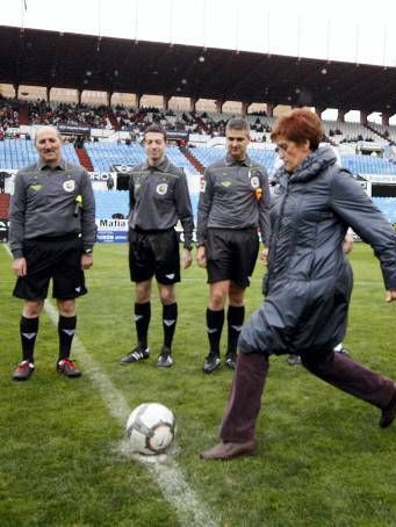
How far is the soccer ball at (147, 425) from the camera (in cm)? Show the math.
Opposite edges: (150, 402), (150, 456)
Actual span ≈ 33.6 cm
Apparent span = 456 - 402 = 54 px
Focal length ≈ 560 px
Depth = focal length * actual span / apparent span = 560 * 33.6 / 54 = 348.4 cm
